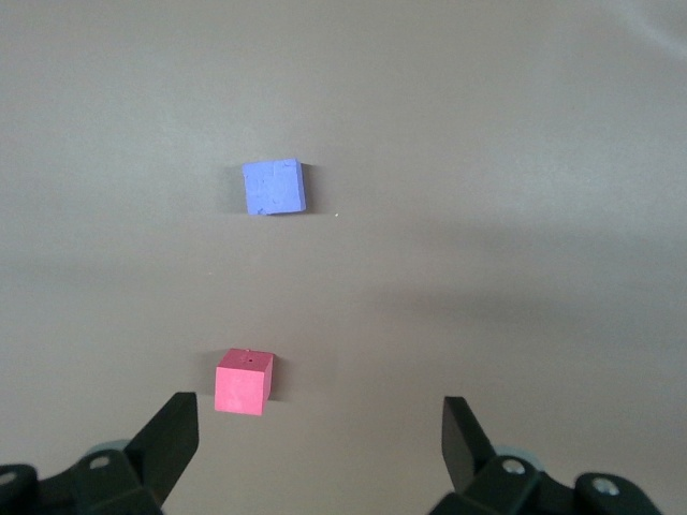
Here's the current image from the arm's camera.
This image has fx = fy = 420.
For the spot at (25, 432) and the spot at (507, 76), which is farther from the camera?
Answer: the spot at (25, 432)
